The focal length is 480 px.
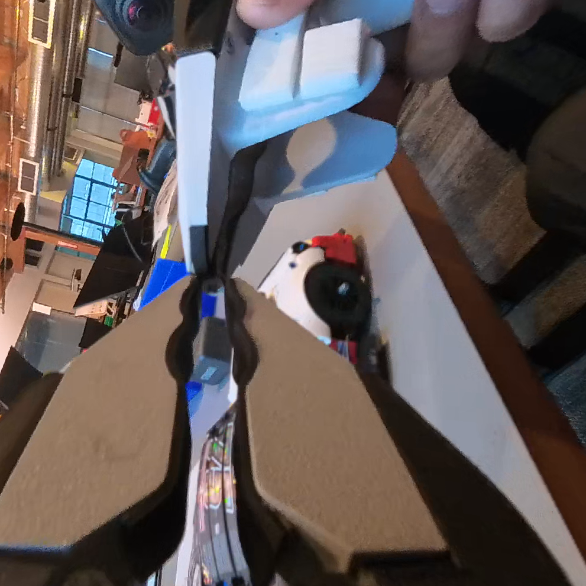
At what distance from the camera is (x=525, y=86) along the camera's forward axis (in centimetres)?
74.4

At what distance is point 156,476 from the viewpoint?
0.228 ft

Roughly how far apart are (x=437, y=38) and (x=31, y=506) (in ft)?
0.567

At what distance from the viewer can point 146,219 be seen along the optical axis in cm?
105.8

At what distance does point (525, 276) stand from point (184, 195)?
1094 mm

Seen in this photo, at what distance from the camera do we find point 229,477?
0.805ft

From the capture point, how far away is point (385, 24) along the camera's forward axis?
0.562 ft

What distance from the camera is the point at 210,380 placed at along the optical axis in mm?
576

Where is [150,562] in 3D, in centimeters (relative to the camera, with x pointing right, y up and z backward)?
(-2.3, -4.2, -6.9)

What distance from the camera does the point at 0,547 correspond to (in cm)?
5.6

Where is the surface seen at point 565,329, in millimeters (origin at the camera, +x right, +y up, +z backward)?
(497, -75, -997)

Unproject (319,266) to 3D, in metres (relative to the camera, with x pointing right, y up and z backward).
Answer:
(0.013, 0.016, -0.311)

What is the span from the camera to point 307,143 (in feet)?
0.565

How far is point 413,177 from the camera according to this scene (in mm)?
353
